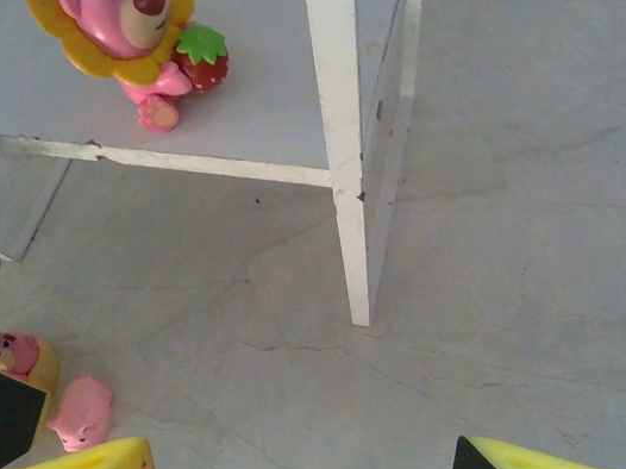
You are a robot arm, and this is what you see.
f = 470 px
Scanning the camera image from right to left, does the pink pig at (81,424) show up earlier than the gripper? -> no
Does the right half of the photo contain less or more of the pink pig than the left half? -> less
If the camera rolled a half turn around its lens axis, which side of the image would the strawberry at (200,52) be on, right or left? -> right
